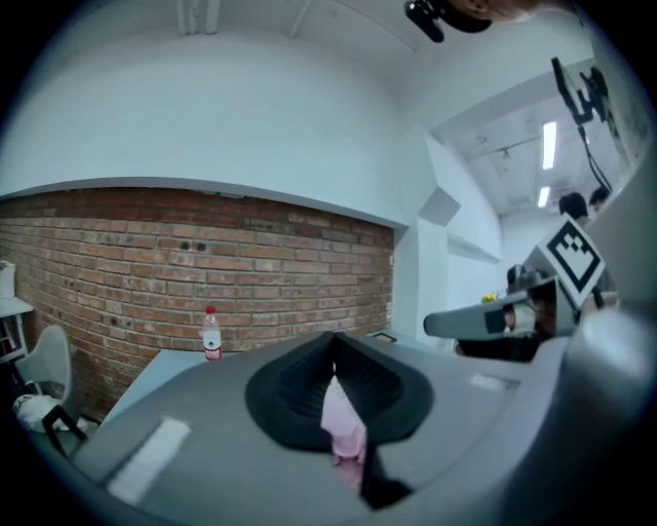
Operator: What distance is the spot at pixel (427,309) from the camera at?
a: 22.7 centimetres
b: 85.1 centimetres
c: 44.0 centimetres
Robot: b
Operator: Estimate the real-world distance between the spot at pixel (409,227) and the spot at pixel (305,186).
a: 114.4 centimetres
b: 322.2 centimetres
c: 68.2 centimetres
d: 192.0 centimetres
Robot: c
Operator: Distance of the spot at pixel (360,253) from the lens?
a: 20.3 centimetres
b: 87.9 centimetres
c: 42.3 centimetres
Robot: b
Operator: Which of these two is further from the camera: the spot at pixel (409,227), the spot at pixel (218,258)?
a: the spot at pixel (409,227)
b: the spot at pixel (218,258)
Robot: a
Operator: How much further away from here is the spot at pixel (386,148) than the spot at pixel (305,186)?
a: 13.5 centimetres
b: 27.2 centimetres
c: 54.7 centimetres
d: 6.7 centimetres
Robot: b
